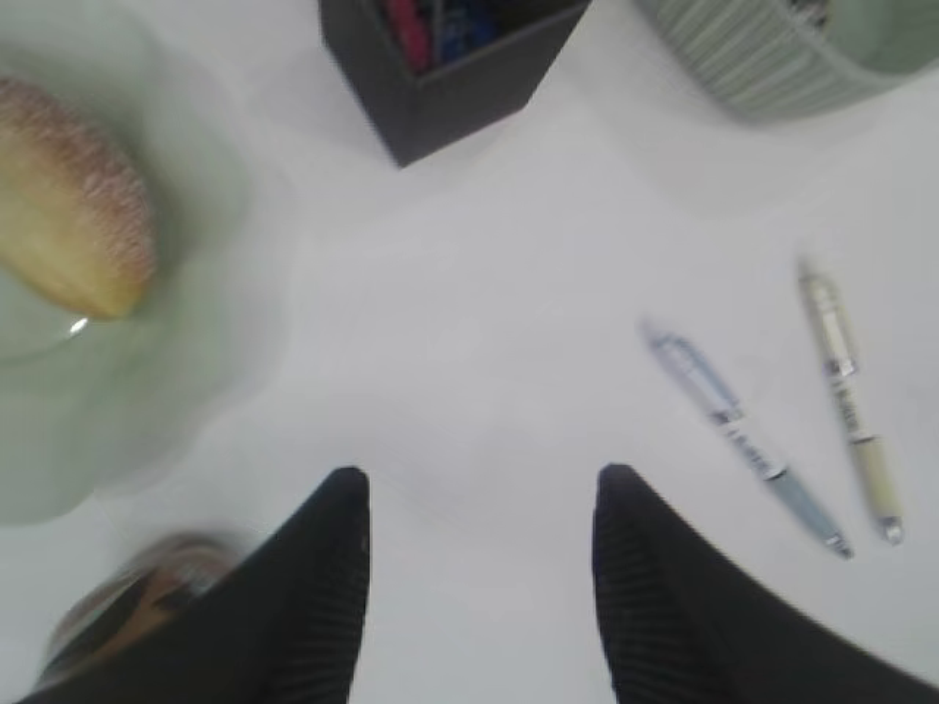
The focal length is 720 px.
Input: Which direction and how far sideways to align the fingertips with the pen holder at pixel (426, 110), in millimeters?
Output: Left by 20 millimetres.
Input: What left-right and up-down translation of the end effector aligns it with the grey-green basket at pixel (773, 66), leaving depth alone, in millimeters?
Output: Right by 122 millimetres, up by 66 millimetres.
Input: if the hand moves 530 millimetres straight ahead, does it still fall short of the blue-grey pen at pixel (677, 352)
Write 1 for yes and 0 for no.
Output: 0
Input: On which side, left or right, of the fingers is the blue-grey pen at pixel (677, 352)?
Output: Right.
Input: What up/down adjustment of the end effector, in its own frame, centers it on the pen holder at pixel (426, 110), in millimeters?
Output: Up by 52 millimetres.
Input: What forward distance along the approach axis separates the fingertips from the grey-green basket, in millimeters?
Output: 220 millimetres.
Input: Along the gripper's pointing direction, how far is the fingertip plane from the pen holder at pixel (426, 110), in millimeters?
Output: 174 millimetres.
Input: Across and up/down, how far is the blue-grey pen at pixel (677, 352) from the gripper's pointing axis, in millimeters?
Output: Right by 95 millimetres, down by 62 millimetres.
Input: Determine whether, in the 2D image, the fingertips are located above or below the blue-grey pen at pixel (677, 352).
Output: Below.
